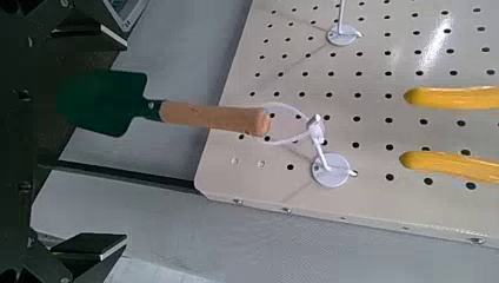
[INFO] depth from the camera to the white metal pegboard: 31.7cm
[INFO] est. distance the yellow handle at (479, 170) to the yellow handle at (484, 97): 3.9cm
